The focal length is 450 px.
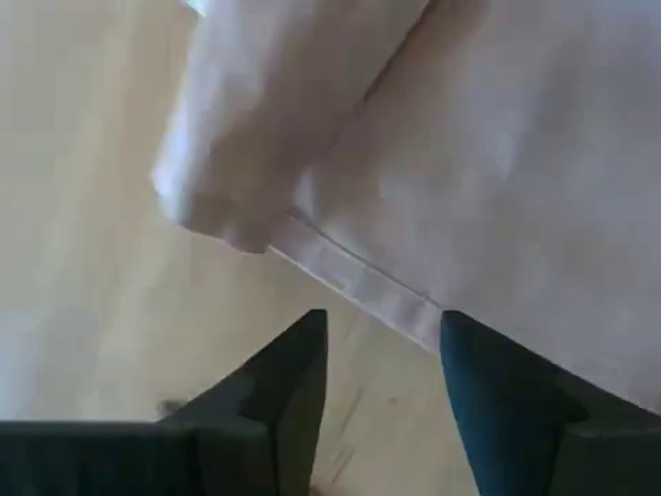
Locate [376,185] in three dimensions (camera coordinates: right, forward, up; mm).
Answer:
(15, 143, 20)

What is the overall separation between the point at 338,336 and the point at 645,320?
0.092 metres

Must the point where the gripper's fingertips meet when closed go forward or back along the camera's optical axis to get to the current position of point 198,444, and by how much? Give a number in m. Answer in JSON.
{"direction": "back", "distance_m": 0.075}

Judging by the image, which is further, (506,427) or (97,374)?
(97,374)

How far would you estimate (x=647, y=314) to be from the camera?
0.122 m

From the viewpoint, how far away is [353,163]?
14.5cm

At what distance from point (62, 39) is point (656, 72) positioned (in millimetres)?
207

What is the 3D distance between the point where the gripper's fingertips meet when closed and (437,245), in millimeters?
41

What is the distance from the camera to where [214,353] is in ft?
0.545

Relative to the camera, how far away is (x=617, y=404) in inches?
2.41

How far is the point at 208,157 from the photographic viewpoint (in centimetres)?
12.7

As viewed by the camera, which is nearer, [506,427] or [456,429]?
[506,427]

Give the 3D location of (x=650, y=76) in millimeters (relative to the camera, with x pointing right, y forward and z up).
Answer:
(87, 117, 47)

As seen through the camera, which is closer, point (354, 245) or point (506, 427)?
point (506, 427)

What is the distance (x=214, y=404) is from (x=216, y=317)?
108 mm

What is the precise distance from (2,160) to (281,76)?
0.476 ft

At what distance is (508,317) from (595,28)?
0.279 feet

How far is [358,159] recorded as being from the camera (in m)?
0.144

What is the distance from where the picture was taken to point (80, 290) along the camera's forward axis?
0.184 meters

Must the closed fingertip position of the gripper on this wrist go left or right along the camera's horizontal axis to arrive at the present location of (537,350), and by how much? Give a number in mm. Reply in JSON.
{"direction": "right", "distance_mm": 49}

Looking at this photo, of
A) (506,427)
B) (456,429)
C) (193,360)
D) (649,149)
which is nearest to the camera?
(506,427)

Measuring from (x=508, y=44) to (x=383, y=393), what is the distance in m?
0.114

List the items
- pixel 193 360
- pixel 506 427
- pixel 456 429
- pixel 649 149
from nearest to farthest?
1. pixel 506 427
2. pixel 649 149
3. pixel 456 429
4. pixel 193 360

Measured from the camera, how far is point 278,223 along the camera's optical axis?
15.1 cm

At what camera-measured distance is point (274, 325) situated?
6.22 inches

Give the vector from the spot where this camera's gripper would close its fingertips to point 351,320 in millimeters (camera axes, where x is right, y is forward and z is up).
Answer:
(-7, 40, -4)

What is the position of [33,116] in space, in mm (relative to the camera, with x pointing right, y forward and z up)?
(-122, 186, 54)
